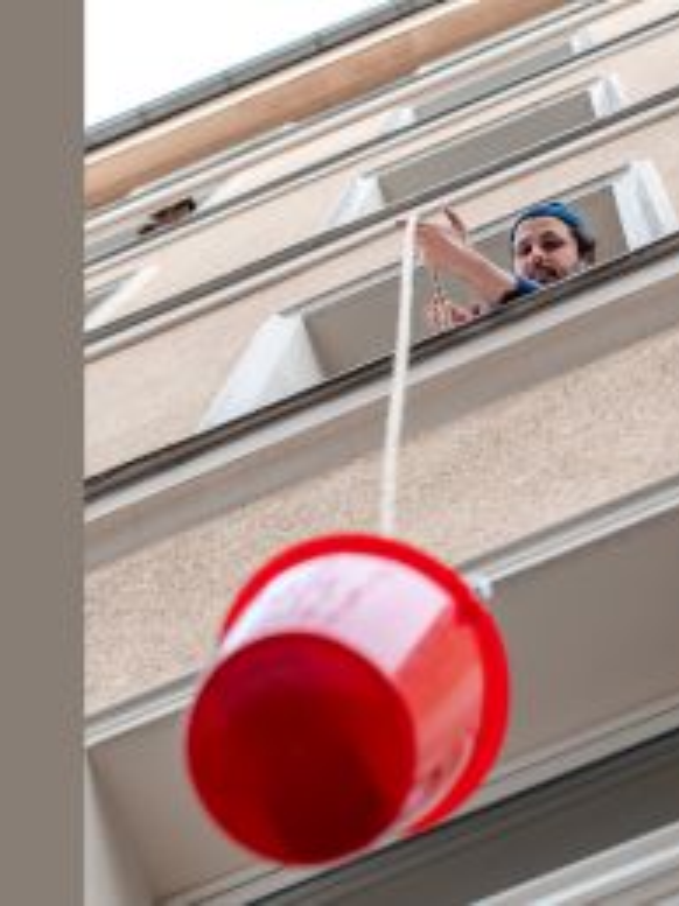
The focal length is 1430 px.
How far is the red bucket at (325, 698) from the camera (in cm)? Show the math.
Endpoints: (338, 532), (338, 861)
True size ≈ 30.1 cm
Size in pixels = 861 - 532 = 329 px
Distance from the camera = focal length · true size / size in pixels = 1430 · 30.1 / 329 = 130.8 cm
